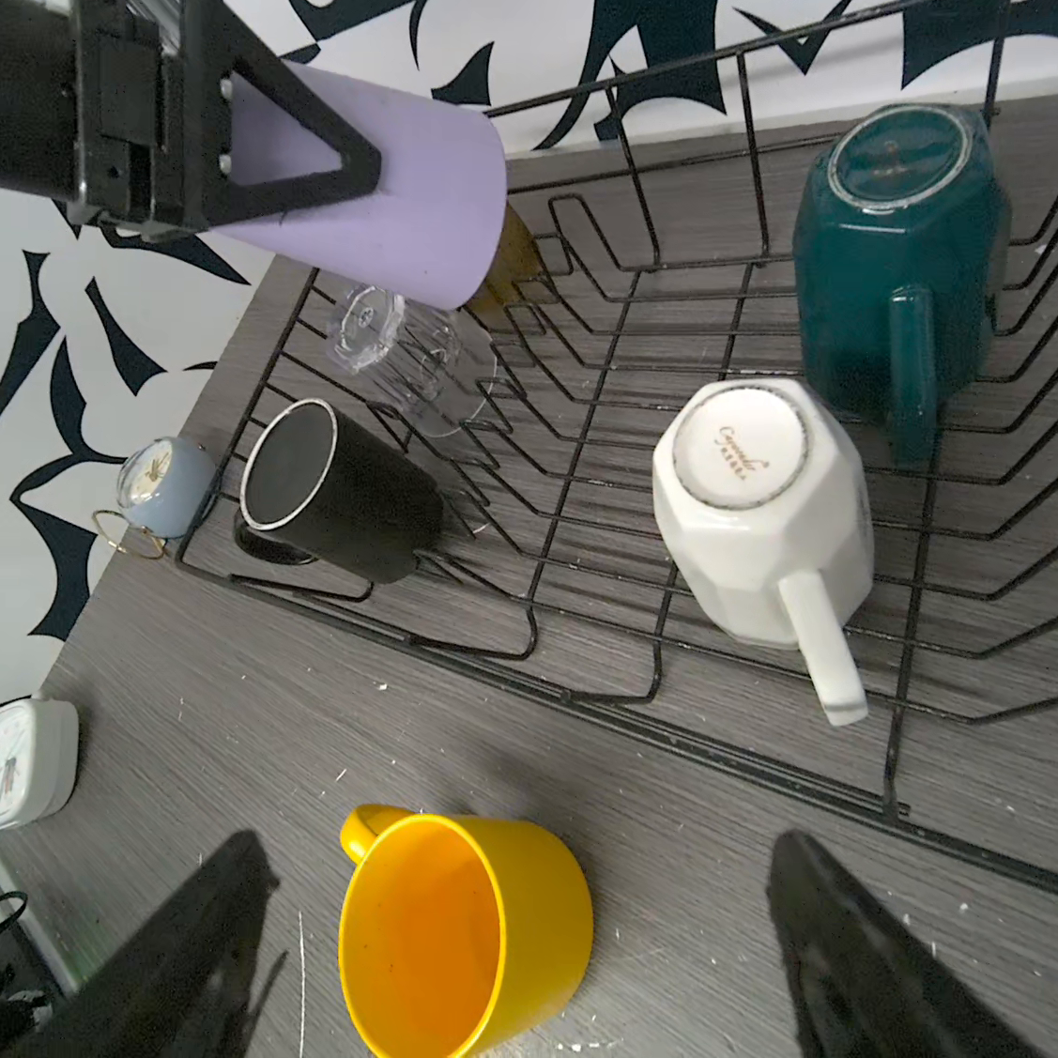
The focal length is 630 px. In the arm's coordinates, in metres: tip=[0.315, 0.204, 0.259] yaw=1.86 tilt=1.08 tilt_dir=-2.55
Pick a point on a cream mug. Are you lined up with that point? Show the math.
Cream mug: pixel (764, 520)
Going straight down, the gripper lands at: (782, 883)
Error right in the image ≈ 0.035 m, after correcting for the viewing angle (in raw pixels, the point is left of the landing spot)
Error up in the image ≈ 0.097 m
Image right, in the arm's axes = (cos(yaw), sin(yaw)) = (cos(1.86), sin(1.86)) = (-0.285, 0.958)
Image up, in the arm's axes = (-sin(yaw), cos(yaw)) = (-0.958, -0.285)
Move = error right * image right + error up * image up = 0.035 * (-0.285, 0.958) + 0.097 * (-0.958, -0.285) = (-0.103, 0.006) m
Goal = tip + move = (0.315, 0.204) + (-0.103, 0.006) = (0.212, 0.210) m
Length of the move = sqrt((-0.103)^2 + 0.006^2) = 0.103 m
Lined up (within 0.02 m)? 0.103 >= 0.02, so no
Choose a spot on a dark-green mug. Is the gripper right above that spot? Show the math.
Dark-green mug: pixel (902, 226)
Going straight down, the gripper lands at: (782, 883)
Error right in the image ≈ 0.103 m
Error up in the image ≈ 0.194 m
Image right, in the arm's axes = (cos(yaw), sin(yaw)) = (cos(1.86), sin(1.86)) = (-0.285, 0.958)
Image up, in the arm's axes = (-sin(yaw), cos(yaw)) = (-0.958, -0.285)
Move = error right * image right + error up * image up = 0.103 * (-0.285, 0.958) + 0.194 * (-0.958, -0.285) = (-0.215, 0.043) m
Goal = tip + move = (0.315, 0.204) + (-0.215, 0.043) = (0.100, 0.247) m
Length of the move = sqrt((-0.215)^2 + 0.043^2) = 0.219 m
Lined up (within 0.02 m)? 0.219 >= 0.02, so no
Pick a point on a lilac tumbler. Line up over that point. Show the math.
Lilac tumbler: pixel (414, 238)
Going straight down, the gripper lands at: (782, 883)
Error right in the image ≈ -0.076 m
Error up in the image ≈ 0.230 m
Image right, in the arm's axes = (cos(yaw), sin(yaw)) = (cos(1.86), sin(1.86)) = (-0.285, 0.958)
Image up, in the arm's axes = (-sin(yaw), cos(yaw)) = (-0.958, -0.285)
Move = error right * image right + error up * image up = -0.076 * (-0.285, 0.958) + 0.230 * (-0.958, -0.285) = (-0.199, -0.138) m
Goal = tip + move = (0.315, 0.204) + (-0.199, -0.138) = (0.116, 0.066) m
Length of the move = sqrt((-0.199)^2 + (-0.138)^2) = 0.242 m
Lined up before moving (within 0.02 m)? 0.242 >= 0.02, so no
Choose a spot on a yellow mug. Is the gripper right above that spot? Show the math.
Yellow mug: pixel (464, 943)
Going straight down, the gripper lands at: (782, 883)
Error right in the image ≈ -0.157 m
Error up in the image ≈ -0.022 m
Image right, in the arm's axes = (cos(yaw), sin(yaw)) = (cos(1.86), sin(1.86)) = (-0.285, 0.958)
Image up, in the arm's axes = (-sin(yaw), cos(yaw)) = (-0.958, -0.285)
Move = error right * image right + error up * image up = -0.157 * (-0.285, 0.958) + (-0.022) * (-0.958, -0.285) = (0.066, -0.144) m
Goal = tip + move = (0.315, 0.204) + (0.066, -0.144) = (0.381, 0.060) m
Length of the move = sqrt(0.066^2 + (-0.144)^2) = 0.158 m
Lined up (within 0.02 m)? 0.158 >= 0.02, so no
